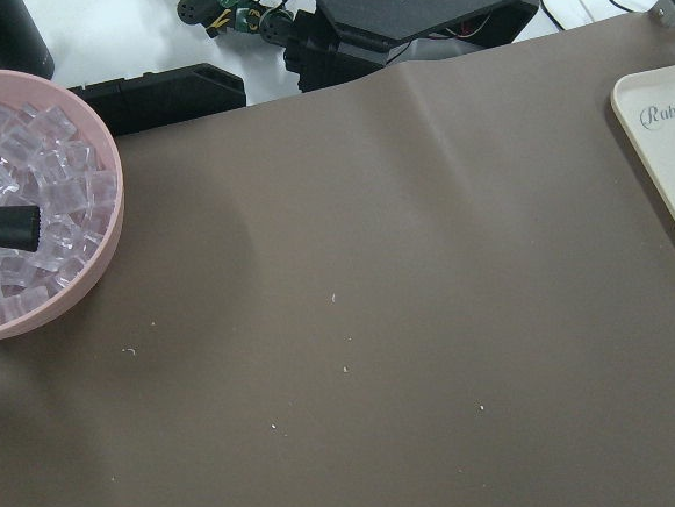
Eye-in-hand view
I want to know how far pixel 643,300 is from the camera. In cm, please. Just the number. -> 48.8
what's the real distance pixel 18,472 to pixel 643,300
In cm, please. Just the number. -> 52.4
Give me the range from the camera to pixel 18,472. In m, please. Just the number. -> 0.376
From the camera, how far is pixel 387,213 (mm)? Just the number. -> 486
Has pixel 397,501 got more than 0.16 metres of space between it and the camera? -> Yes
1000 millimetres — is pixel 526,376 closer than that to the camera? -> Yes
